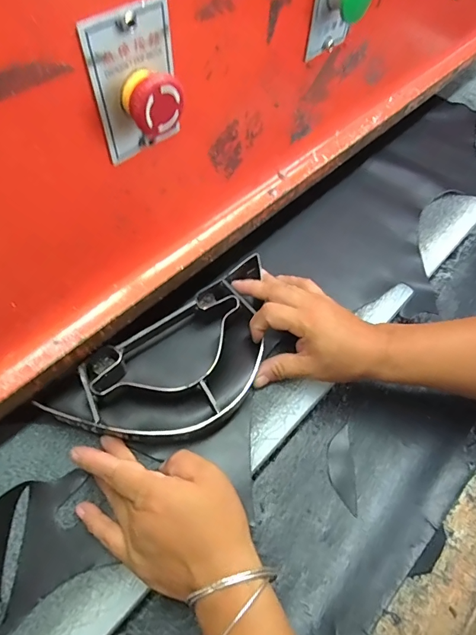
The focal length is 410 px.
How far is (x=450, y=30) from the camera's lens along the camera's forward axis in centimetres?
114.7

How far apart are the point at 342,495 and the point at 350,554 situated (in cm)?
4.8

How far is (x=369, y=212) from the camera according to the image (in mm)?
530

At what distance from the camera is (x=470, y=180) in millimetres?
574

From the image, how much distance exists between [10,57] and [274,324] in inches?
10.76

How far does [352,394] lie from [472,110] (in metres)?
0.54

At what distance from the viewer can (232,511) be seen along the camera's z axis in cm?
31.7

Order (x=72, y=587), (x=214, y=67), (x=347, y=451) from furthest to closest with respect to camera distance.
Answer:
(x=347, y=451) → (x=72, y=587) → (x=214, y=67)

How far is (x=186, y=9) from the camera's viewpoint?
24.1 cm

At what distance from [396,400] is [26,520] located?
0.36 m

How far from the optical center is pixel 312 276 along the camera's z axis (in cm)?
49.2

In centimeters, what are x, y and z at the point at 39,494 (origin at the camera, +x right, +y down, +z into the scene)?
(-16.6, 14.6, 35.7)

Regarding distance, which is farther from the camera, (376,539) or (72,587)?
(376,539)

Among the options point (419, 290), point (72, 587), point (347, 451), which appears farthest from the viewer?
point (419, 290)

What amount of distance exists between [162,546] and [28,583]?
4.60 inches

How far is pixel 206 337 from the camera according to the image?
0.44 meters

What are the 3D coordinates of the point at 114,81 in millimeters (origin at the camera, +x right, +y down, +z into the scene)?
(-75, -142, 239)

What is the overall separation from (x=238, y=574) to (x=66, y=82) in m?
0.33

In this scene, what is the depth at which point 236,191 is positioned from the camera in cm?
41.7

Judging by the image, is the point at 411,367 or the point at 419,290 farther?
the point at 419,290

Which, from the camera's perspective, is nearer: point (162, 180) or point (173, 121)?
point (173, 121)

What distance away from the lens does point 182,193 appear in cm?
36.2

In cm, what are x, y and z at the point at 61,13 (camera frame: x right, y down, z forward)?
(-8.8, -15.2, 19.5)
